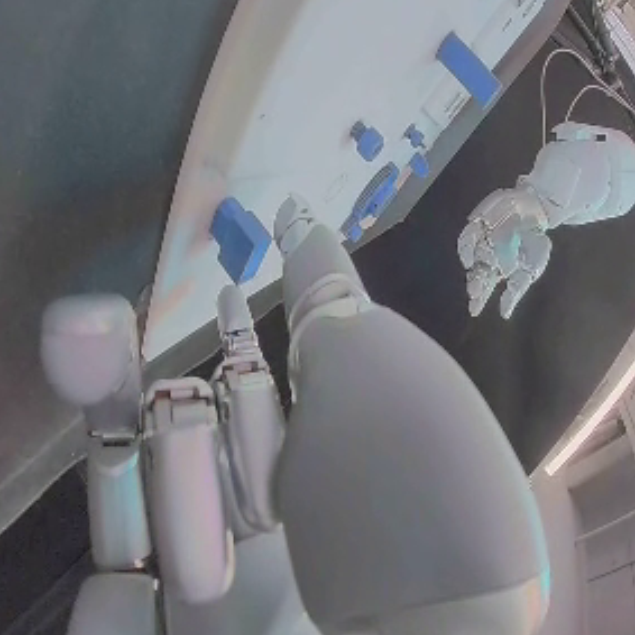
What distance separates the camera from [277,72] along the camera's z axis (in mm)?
78

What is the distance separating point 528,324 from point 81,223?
133.5 centimetres

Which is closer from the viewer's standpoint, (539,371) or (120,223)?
(120,223)

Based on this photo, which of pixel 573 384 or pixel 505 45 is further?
pixel 573 384

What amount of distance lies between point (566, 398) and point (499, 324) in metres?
0.461

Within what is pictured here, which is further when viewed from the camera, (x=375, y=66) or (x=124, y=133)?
(x=375, y=66)

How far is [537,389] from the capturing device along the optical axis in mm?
1073

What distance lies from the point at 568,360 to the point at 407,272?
78.4 cm

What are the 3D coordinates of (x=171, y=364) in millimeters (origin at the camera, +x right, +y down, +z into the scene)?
(-116, 29, 223)

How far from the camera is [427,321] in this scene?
1123mm

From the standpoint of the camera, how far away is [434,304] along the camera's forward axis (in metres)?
1.111

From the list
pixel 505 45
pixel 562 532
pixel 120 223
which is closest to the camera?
pixel 120 223

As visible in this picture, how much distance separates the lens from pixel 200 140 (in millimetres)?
89

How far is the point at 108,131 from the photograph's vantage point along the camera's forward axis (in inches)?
2.52

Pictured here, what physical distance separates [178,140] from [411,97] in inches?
6.17

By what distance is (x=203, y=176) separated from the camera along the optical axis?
10.1cm

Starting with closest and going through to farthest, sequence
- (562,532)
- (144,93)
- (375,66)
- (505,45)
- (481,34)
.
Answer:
1. (144,93)
2. (375,66)
3. (481,34)
4. (505,45)
5. (562,532)

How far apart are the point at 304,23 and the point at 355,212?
0.774 ft

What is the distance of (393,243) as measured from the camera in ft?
3.582

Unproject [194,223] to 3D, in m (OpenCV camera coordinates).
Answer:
(-0.051, -0.032, 0.118)

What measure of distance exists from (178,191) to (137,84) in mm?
41

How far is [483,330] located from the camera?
42.89 inches

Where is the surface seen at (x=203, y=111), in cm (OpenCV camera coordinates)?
(-3.6, -5.2, 8.4)
